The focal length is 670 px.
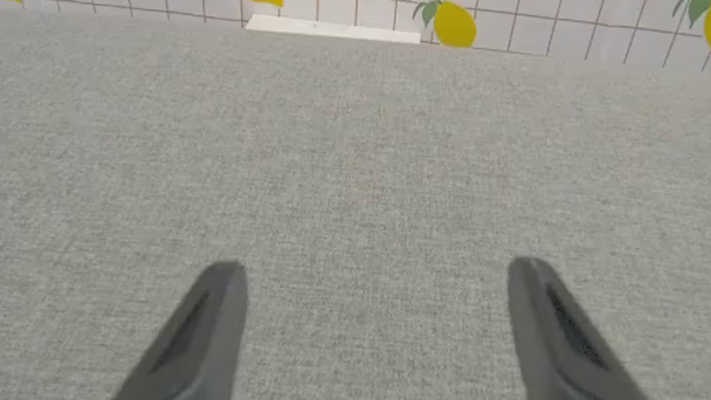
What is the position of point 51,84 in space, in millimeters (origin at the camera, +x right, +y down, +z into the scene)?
(-132, -51, 293)

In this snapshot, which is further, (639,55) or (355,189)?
(639,55)

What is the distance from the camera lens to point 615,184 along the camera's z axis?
24.7 centimetres

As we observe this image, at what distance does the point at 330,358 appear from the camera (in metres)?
0.179

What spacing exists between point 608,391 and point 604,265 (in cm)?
14.4

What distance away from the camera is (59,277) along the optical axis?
199mm

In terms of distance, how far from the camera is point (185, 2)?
86.7cm

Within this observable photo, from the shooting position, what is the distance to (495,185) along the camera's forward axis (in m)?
0.243

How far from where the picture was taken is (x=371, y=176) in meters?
0.244

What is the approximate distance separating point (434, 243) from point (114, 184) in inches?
4.48

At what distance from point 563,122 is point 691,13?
63.1 centimetres

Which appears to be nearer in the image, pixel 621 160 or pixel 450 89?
pixel 621 160

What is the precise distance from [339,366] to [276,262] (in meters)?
0.044

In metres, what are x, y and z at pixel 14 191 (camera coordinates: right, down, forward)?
(-0.118, -0.003, 0.231)

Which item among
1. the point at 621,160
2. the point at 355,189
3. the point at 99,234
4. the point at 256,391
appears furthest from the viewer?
the point at 621,160

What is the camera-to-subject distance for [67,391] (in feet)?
0.554

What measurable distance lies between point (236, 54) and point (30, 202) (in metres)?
0.135

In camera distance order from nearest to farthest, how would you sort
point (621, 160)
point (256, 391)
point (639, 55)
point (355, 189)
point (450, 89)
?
point (256, 391) < point (355, 189) < point (621, 160) < point (450, 89) < point (639, 55)

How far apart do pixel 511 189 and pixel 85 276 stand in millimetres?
146

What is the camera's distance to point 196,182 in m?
0.238

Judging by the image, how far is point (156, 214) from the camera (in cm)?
22.4

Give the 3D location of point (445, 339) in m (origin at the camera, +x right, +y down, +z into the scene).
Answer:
(0.026, 0.039, 0.186)

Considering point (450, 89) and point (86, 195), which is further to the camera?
point (450, 89)
